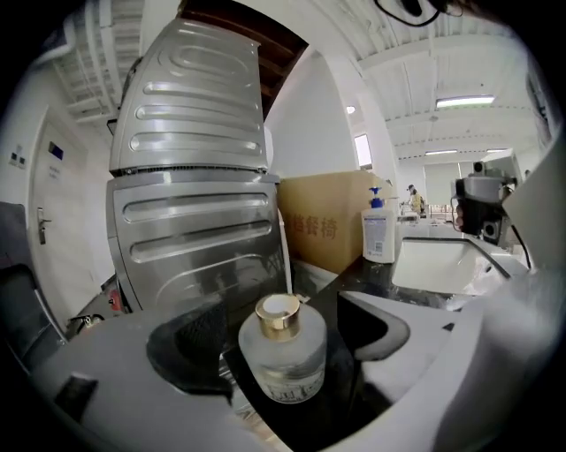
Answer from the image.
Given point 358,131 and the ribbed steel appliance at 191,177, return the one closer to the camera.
the ribbed steel appliance at 191,177

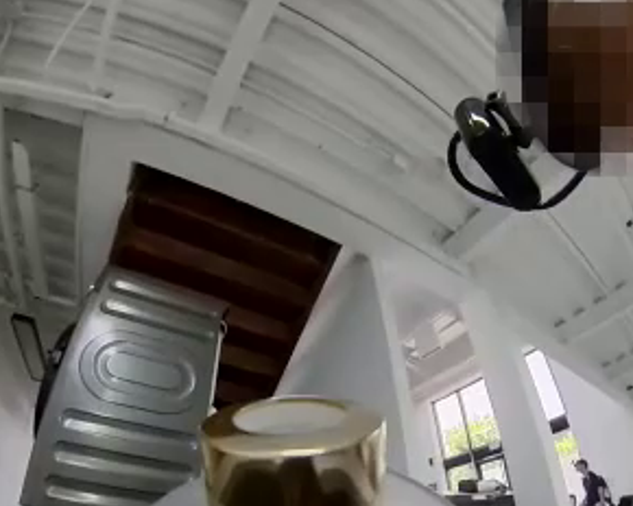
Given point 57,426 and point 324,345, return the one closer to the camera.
point 57,426

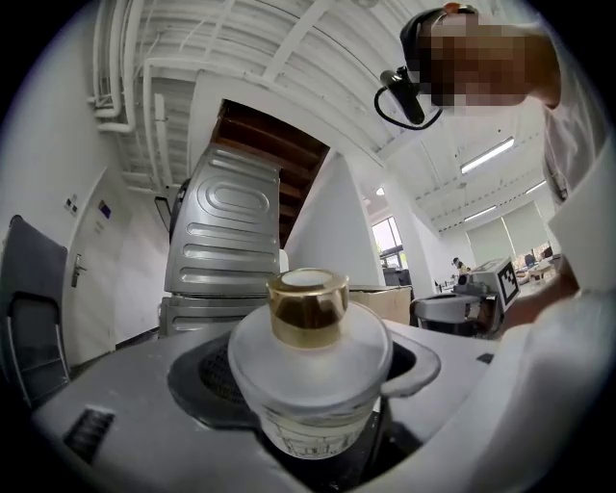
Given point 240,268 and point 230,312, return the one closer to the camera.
point 230,312

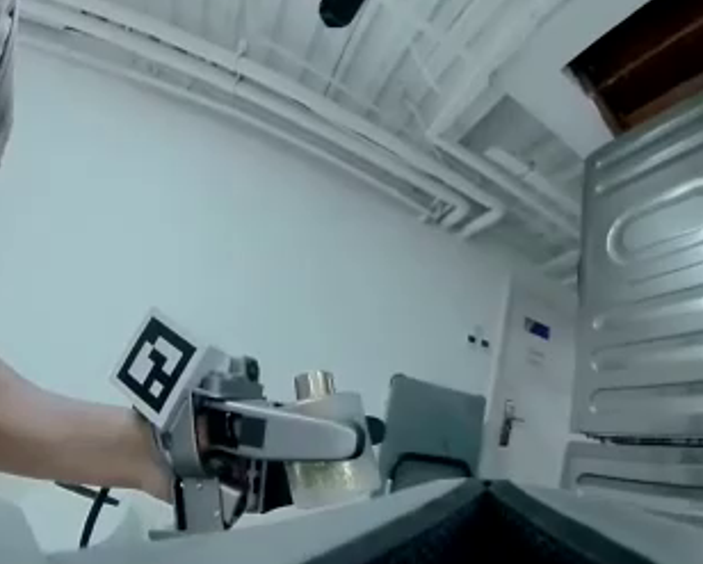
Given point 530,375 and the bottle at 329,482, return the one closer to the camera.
the bottle at 329,482

